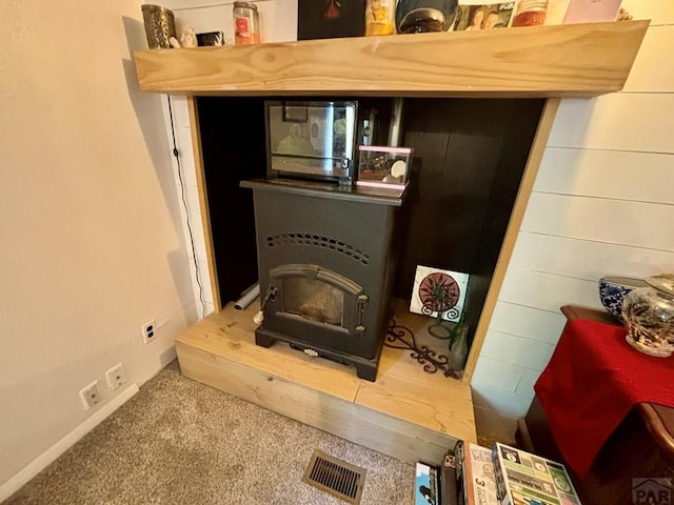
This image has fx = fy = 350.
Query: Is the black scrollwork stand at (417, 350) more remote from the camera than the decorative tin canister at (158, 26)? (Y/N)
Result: Y
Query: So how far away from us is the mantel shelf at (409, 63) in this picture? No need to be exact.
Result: 1.0 meters
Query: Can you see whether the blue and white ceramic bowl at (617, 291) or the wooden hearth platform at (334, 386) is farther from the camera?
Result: The wooden hearth platform
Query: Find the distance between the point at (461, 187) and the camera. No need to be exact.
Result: 1.7 meters
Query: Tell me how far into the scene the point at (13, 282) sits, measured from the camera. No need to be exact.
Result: 1.2 meters
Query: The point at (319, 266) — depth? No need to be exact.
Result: 1.5 meters
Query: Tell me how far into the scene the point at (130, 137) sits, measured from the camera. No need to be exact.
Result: 1.5 meters
